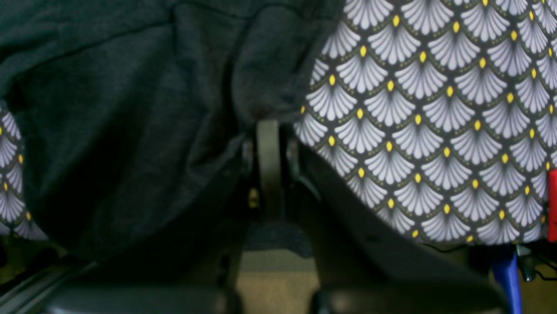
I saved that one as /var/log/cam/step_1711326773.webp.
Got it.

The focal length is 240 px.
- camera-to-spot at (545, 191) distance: 16 centimetres
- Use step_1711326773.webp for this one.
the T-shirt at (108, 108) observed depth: 14 centimetres
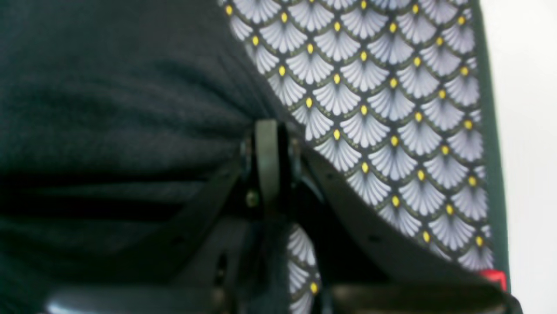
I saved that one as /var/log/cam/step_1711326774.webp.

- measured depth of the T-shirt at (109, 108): 13 centimetres
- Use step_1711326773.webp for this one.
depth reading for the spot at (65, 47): 14 centimetres
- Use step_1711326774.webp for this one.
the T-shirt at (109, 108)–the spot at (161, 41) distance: 5 centimetres
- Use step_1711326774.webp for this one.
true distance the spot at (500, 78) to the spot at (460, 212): 11 centimetres
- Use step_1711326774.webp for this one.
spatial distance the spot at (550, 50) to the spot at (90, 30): 33 centimetres
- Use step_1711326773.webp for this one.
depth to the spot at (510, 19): 15 centimetres
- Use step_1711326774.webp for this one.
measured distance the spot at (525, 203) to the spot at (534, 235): 2 centimetres
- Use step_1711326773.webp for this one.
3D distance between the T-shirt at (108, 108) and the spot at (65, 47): 4 centimetres
